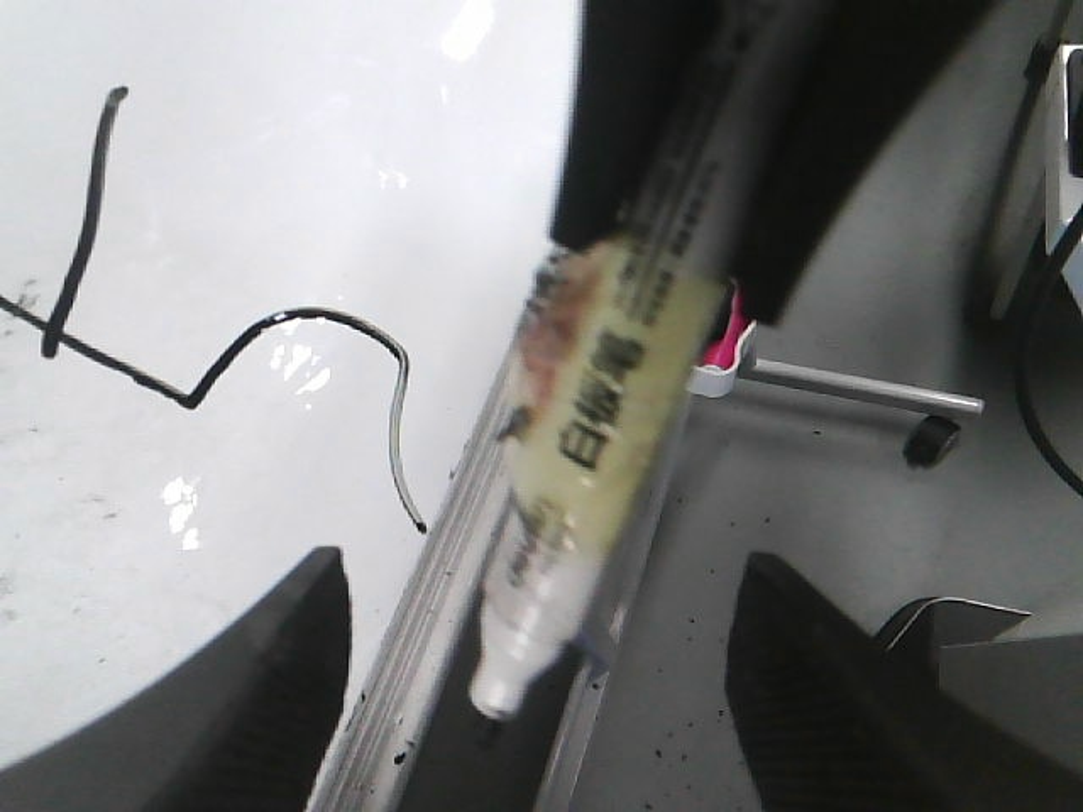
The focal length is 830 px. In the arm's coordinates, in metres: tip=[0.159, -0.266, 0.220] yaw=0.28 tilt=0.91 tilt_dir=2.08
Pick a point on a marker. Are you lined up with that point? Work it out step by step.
Marker: at (618, 317)
Where the gripper would land if lowered vertically: (561, 632)
Offset right in the picture ≈ 0.015 m
Offset up in the picture ≈ 0.031 m
Picture right, in the arm's axes = (cos(yaw), sin(yaw)) = (cos(0.28), sin(0.28)) = (0.961, 0.276)
Picture up, in the arm's axes = (-sin(yaw), cos(yaw)) = (-0.276, 0.961)
Move = offset right × picture right + offset up × picture up = 0.015 × (0.961, 0.276) + 0.031 × (-0.276, 0.961) = (0.006, 0.034) m
Goal = tip + move = (0.159, -0.266) + (0.006, 0.034) = (0.165, -0.232) m
Length of the move = √(0.006² + 0.034²) = 0.035 m
Lined up (within 0.02 m)? 0.035 ≥ 0.02, so no
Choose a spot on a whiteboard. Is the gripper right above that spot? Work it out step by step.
Whiteboard: at (351, 156)
Where the gripper would land if lowered vertically: (561, 632)
Offset right in the picture ≈ -0.073 m
Offset up in the picture ≈ 0.148 m
Picture right, in the arm's axes = (cos(yaw), sin(yaw)) = (cos(0.28), sin(0.28)) = (0.961, 0.276)
Picture up, in the arm's axes = (-sin(yaw), cos(yaw)) = (-0.276, 0.961)
Move = offset right × picture right + offset up × picture up = -0.073 × (0.961, 0.276) + 0.148 × (-0.276, 0.961) = (-0.111, 0.122) m
Goal = tip + move = (0.159, -0.266) + (-0.111, 0.122) = (0.048, -0.144) m
Length of the move = √((-0.111)² + 0.122²) = 0.165 m
Lined up (within 0.02 m)? 0.165 ≥ 0.02, so no
